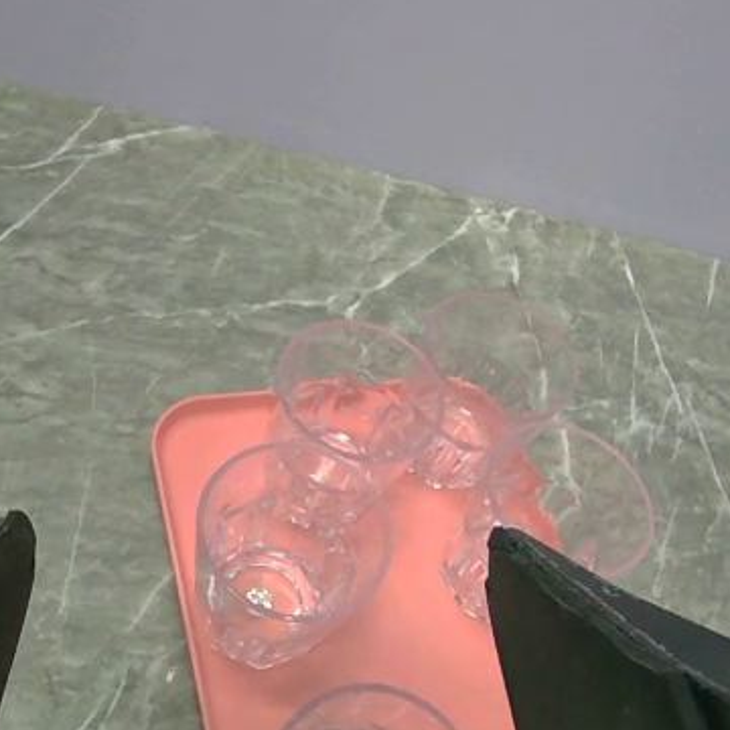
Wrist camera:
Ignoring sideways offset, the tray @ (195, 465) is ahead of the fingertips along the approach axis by 193 millimetres.
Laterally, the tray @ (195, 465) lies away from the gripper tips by 49 millimetres to the left.
